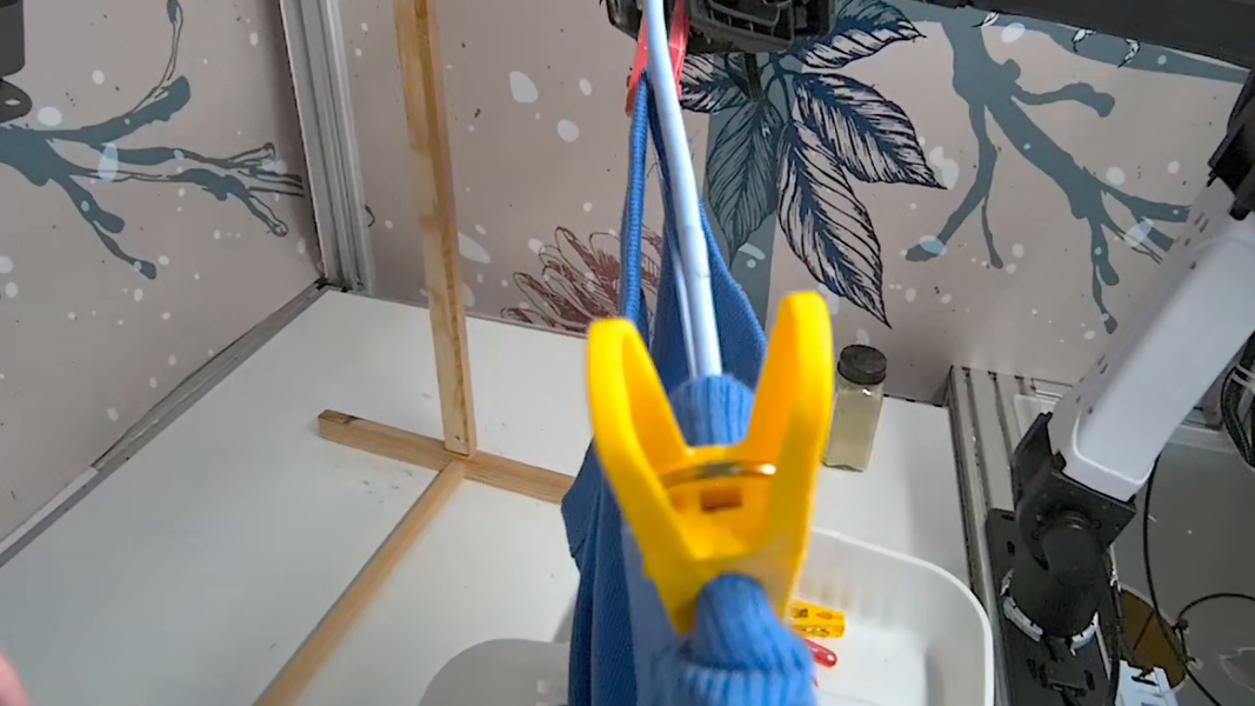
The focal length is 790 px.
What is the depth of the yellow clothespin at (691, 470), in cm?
8.9
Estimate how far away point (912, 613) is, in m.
0.581
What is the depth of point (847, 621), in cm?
59.2
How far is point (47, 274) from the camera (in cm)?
64.3
